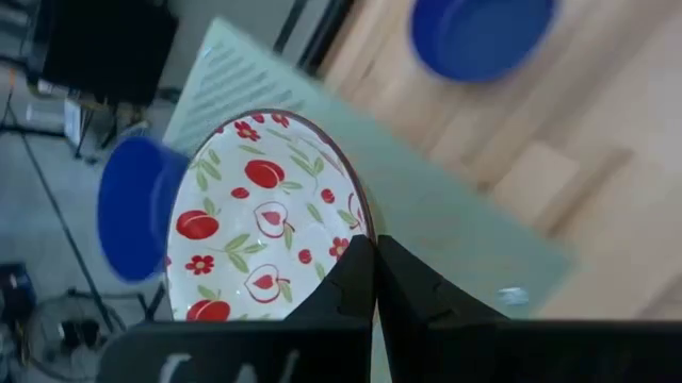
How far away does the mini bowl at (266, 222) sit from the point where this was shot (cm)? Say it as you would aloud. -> Seventeen centimetres.
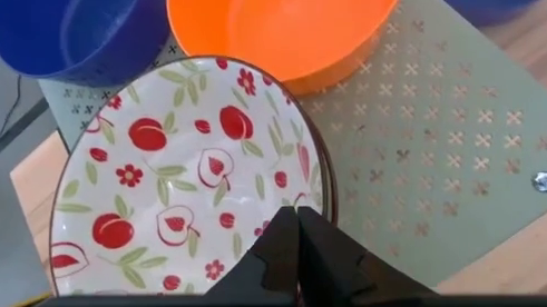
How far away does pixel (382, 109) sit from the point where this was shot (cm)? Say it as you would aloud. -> Nineteen centimetres.
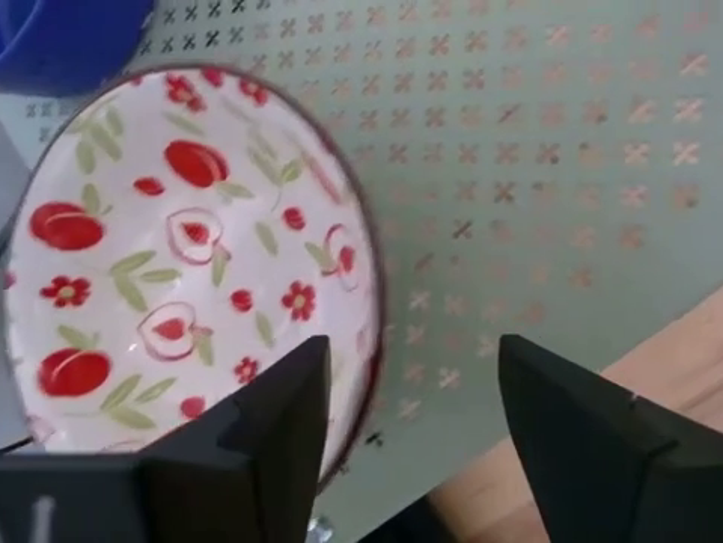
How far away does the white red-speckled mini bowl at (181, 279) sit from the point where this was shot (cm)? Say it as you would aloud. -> Fifteen centimetres.
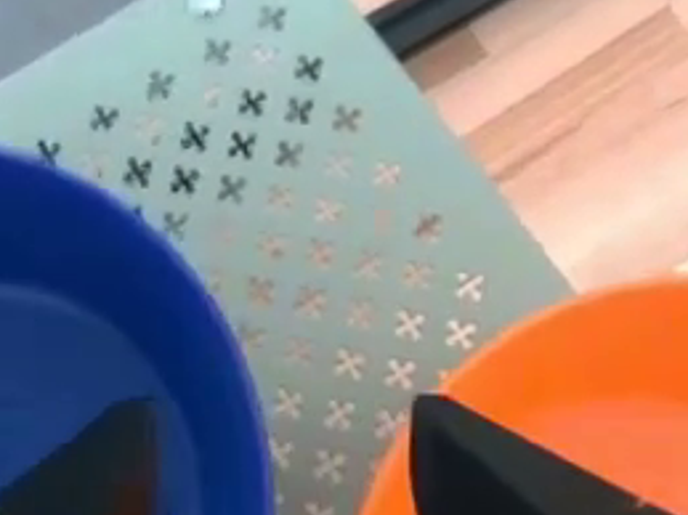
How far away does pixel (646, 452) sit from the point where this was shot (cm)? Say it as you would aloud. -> Eighteen centimetres.
